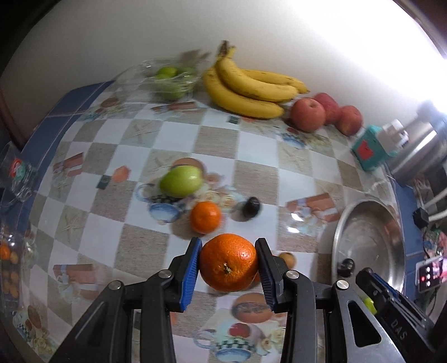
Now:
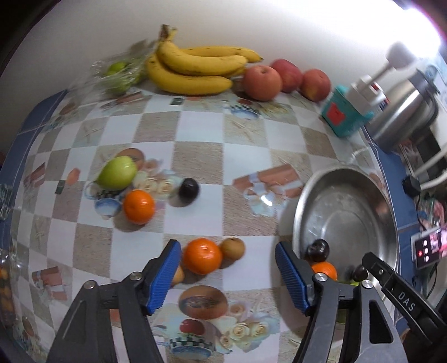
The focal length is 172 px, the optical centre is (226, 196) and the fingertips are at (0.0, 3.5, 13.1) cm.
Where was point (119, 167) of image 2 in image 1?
[185, 176]
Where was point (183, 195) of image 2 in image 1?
[246, 212]
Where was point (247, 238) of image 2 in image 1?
[295, 253]
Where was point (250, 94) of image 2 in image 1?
[297, 124]
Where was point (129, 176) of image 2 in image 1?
[195, 186]
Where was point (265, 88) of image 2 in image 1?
[312, 121]
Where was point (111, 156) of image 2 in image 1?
[168, 162]
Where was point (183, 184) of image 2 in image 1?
[249, 201]
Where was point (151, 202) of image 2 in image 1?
[218, 215]
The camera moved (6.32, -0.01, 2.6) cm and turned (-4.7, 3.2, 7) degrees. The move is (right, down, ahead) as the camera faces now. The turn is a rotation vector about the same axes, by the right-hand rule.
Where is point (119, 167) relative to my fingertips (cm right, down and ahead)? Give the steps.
Same point in image 1: (185, 176)
Lens distortion: too large to triangulate
Estimated depth ≈ 16.8 cm
Right of the camera ≈ -12.3 cm
Down from the camera ≈ -3.3 cm
Offset = (right, down, depth) - fingertips = (-12.3, -3.3, 16.8) - (0.0, 3.5, 13.1) = (-12.3, -6.8, 3.7) cm
Between the fingers? no
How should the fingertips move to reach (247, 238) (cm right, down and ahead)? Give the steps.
Same point in image 1: (295, 253)
Lens distortion: too large to triangulate
Estimated depth ≈ 19.2 cm
Right of the camera = (x - centre x) * depth / focal length = (247 - 226) * 19.2 / 172 = 2.3 cm
Down from the camera = (y - centre y) * depth / focal length = (238 - 196) * 19.2 / 172 = 4.7 cm
Offset = (right, down, depth) - fingertips = (2.3, 4.7, 19.2) - (0.0, 3.5, 13.1) = (2.3, 1.2, 6.1) cm
Between the fingers? no
